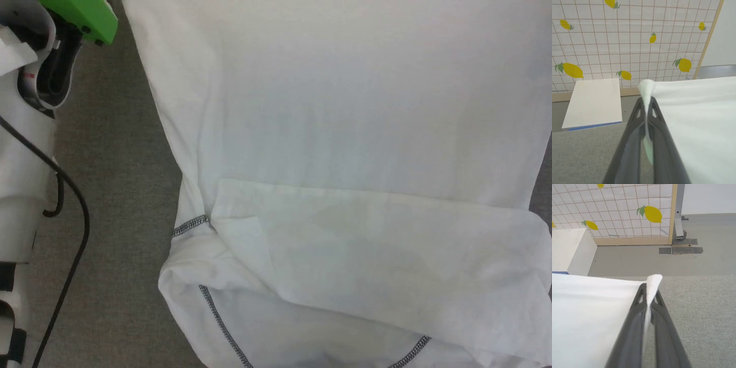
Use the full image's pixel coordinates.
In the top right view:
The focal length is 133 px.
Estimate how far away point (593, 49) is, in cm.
60.5
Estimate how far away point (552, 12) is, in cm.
47.9
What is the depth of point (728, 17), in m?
0.76
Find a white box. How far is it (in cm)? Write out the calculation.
Pixel: (594, 103)
Edge pixels: (568, 105), (620, 102)
Size in the image = sqrt((620 - 568)^2 + (105 - 102)^2) = 52 px
True size ≈ 22.8 cm
Depth = focal length * true size / size in the image = 133 * 22.8 / 52 = 58.3 cm
